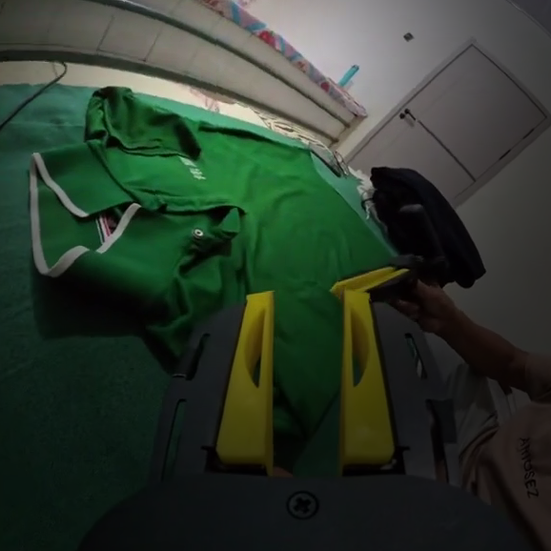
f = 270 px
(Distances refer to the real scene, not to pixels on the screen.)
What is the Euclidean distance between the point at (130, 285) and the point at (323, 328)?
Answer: 28.8 cm
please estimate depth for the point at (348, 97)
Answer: 247.3 cm
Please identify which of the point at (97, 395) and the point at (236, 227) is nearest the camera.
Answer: the point at (97, 395)
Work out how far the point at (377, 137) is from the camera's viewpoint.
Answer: 285.0 cm
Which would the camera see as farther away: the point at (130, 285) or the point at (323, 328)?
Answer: the point at (323, 328)
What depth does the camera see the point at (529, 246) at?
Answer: 191.3 cm
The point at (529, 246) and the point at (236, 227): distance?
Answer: 302.0 cm
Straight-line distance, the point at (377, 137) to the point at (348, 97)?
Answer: 63.5 cm
